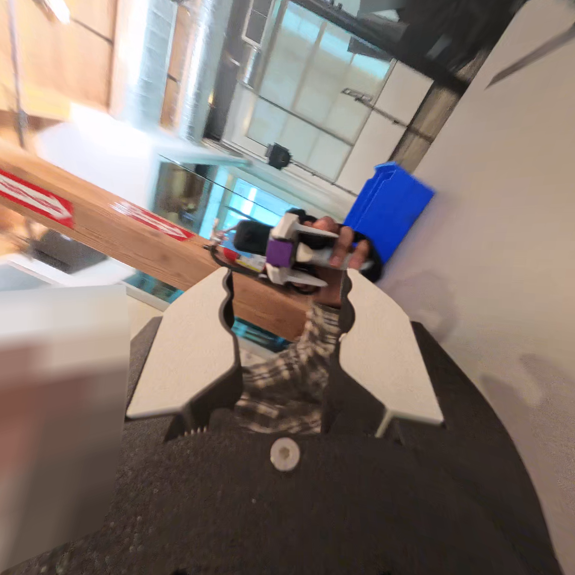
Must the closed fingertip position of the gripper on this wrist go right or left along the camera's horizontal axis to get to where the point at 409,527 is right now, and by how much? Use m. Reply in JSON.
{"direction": "right", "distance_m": 0.020}

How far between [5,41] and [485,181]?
122.10 inches

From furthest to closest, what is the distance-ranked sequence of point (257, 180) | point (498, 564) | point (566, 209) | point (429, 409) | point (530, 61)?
point (257, 180), point (530, 61), point (566, 209), point (429, 409), point (498, 564)

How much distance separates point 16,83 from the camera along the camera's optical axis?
1554 mm

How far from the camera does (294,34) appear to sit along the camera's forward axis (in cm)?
405.5

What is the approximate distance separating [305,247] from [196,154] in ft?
10.034

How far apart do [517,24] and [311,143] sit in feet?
15.567

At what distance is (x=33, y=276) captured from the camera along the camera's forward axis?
2.087 m

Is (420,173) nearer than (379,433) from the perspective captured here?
No

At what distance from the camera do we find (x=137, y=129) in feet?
7.733

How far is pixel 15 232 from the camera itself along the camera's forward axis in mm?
2318

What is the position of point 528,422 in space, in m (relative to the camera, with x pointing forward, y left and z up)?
(0.173, -0.173, -0.097)

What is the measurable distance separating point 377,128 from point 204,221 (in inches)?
146.36

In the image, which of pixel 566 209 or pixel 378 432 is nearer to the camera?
pixel 378 432

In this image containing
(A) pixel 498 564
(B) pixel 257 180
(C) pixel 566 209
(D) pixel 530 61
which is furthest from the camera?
(B) pixel 257 180

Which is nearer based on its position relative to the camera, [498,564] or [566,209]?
[498,564]

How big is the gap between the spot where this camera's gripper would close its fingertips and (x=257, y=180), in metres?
5.105

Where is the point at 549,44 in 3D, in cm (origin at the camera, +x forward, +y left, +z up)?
(35.2, -38.2, 35.5)

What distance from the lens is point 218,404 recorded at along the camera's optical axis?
0.069 metres

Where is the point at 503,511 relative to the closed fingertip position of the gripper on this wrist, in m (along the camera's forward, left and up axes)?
(-0.098, -0.040, -0.051)

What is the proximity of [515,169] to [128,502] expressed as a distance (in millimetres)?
443

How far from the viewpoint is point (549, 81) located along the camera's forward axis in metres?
0.314

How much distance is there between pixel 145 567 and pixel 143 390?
0.036m

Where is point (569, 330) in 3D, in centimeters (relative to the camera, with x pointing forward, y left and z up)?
(17.4, -20.4, -3.1)

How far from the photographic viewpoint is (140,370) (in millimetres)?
70

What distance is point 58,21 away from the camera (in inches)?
76.09

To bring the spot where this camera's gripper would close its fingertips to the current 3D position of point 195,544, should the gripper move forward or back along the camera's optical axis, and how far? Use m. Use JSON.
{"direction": "back", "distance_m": 0.105}
